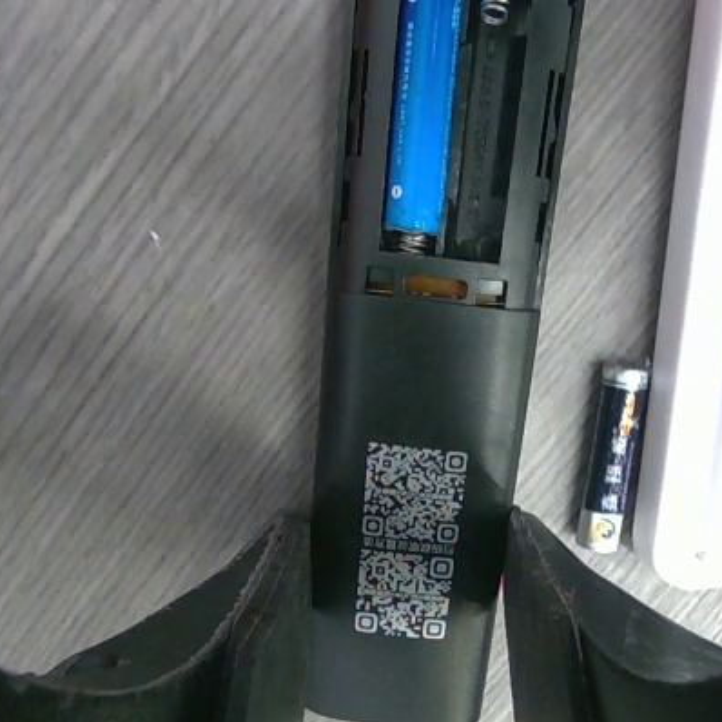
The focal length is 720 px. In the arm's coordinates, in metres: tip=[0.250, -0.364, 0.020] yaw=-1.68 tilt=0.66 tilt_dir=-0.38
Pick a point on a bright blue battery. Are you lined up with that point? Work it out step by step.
Bright blue battery: pixel (436, 89)
Going straight down, the gripper lands at: (408, 526)
Gap right in the image ≈ 0.003 m
Gap up in the image ≈ 0.083 m
Image right, in the arm's axes = (cos(yaw), sin(yaw)) = (cos(-1.68), sin(-1.68)) = (-0.109, -0.994)
Image up, in the arm's axes = (-sin(yaw), cos(yaw)) = (0.994, -0.109)
Move = gap right * image right + gap up * image up = 0.003 * (-0.109, -0.994) + 0.083 * (0.994, -0.109) = (0.082, -0.012) m
Target = tip + move = (0.250, -0.364) + (0.082, -0.012) = (0.332, -0.376) m
Distance to move = sqrt(0.082^2 + (-0.012)^2) = 0.083 m
Lined up (within 0.02 m)? 0.083 >= 0.02, so no
